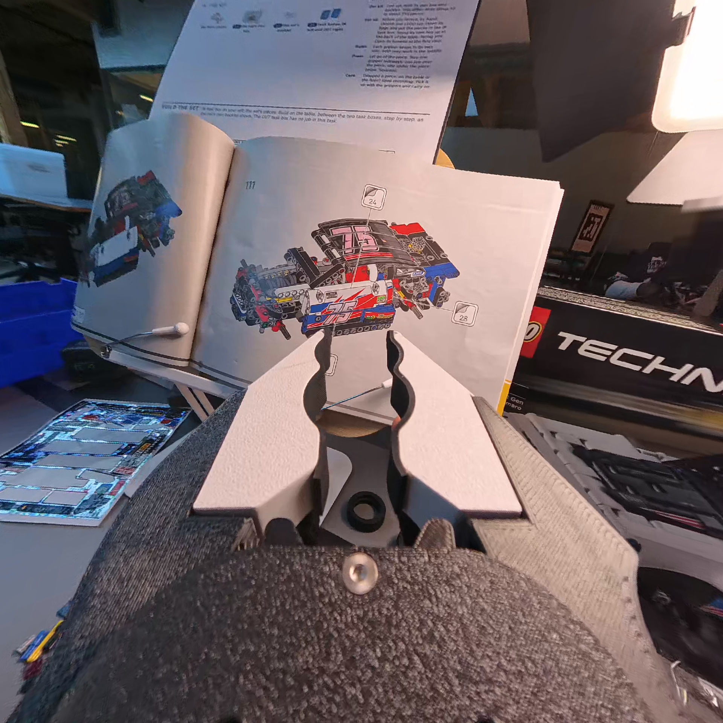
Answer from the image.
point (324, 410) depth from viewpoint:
23.6 centimetres
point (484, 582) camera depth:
4.9 centimetres
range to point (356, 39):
25.5 centimetres
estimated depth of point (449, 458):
7.4 centimetres
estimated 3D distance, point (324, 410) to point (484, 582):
19.3 centimetres
